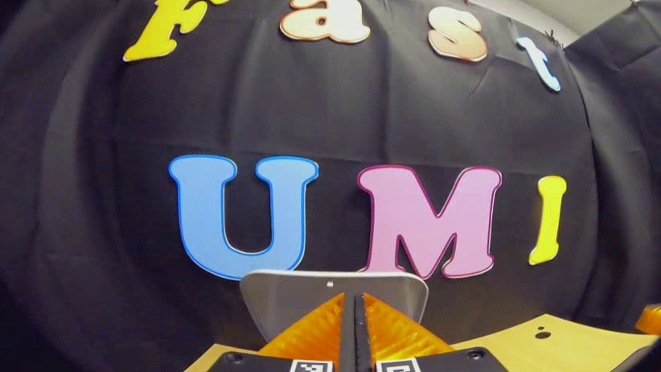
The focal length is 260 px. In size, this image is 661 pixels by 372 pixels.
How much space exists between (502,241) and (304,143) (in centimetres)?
57.3

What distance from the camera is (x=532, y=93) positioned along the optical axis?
1.799 ft

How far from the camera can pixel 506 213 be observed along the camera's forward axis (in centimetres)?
55.0

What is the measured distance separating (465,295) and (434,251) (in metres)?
0.196

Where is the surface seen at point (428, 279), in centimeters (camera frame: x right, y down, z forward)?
(22.8, 25.8, 55.0)

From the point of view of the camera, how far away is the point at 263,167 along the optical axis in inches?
20.77

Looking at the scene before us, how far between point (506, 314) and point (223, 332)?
2.704 ft

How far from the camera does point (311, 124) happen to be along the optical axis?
0.541 m

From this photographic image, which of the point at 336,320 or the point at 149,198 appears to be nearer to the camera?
the point at 336,320

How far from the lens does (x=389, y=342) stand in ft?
0.305

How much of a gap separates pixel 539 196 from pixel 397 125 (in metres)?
0.479

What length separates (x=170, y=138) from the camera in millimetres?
512

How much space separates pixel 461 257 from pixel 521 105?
509 mm

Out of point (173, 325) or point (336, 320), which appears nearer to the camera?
point (336, 320)

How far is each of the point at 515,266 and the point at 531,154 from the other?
36.4cm

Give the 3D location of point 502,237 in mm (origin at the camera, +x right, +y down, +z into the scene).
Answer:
(442, 164, 551)

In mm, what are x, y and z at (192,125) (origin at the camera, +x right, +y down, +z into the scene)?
(-321, -151, 516)

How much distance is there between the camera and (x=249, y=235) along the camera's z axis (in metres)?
0.528

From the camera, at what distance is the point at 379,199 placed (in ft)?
1.777

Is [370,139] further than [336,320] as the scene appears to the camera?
Yes

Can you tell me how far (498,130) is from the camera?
21.76 inches
